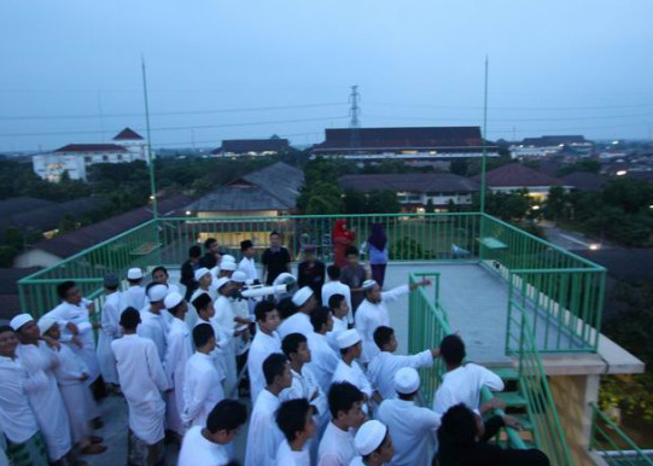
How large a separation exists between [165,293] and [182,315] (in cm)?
50

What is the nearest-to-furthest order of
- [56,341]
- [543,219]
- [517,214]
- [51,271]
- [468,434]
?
[468,434], [56,341], [51,271], [517,214], [543,219]

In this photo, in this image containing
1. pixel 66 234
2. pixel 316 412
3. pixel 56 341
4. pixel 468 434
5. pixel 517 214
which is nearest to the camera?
pixel 468 434

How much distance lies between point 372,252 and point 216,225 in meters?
3.85

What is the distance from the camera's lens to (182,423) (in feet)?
14.5

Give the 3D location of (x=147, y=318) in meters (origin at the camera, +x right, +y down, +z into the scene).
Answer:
(-1.75, 0.83, 4.91)

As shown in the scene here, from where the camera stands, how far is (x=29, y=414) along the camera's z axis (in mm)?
3974

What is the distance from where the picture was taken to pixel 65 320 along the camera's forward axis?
16.2 ft

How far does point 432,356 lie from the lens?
4.19 meters

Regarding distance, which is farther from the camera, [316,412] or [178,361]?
[178,361]

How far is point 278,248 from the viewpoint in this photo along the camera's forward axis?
6921 mm

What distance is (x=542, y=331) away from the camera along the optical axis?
6.29 metres

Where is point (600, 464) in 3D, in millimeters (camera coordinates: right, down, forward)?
(3487, 2938, 6236)

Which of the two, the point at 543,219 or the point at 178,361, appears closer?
the point at 178,361

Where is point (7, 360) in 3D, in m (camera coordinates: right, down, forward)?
(-2.41, 0.96, 3.83)

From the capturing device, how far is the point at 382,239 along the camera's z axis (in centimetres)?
745

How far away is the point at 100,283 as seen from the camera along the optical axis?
6727mm

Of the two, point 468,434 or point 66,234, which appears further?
point 66,234

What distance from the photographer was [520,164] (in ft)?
185

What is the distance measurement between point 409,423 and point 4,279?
81.2 ft

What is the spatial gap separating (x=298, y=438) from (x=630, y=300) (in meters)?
15.2

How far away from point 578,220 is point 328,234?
3445 cm

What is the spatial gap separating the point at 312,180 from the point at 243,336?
36.8m
